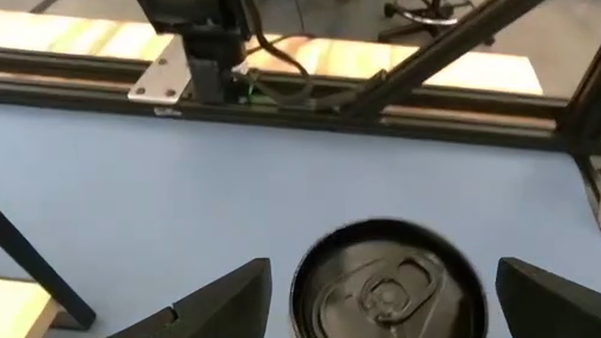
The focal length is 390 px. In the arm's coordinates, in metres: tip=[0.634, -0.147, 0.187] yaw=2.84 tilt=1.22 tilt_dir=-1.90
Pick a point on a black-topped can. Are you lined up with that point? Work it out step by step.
Black-topped can: pixel (387, 302)
Spot straight below the gripper: (383, 281)
Error right in the picture ≈ 0.001 m
Error up in the picture ≈ -0.006 m
Picture right, in the arm's axes = (cos(yaw), sin(yaw)) = (cos(2.84), sin(2.84)) = (-0.955, 0.297)
Picture up, in the arm's axes = (-sin(yaw), cos(yaw)) = (-0.297, -0.955)
Move = error right × picture right + error up × picture up = 0.001 × (-0.955, 0.297) + (-0.006) × (-0.297, -0.955) = (0.001, 0.006) m
Target = tip + move = (0.634, -0.147) + (0.001, 0.006) = (0.635, -0.141) m
Length of the move = √(0.001² + 0.006²) = 0.006 m
Lined up (within 0.02 m)? 0.006 < 0.02, so yes
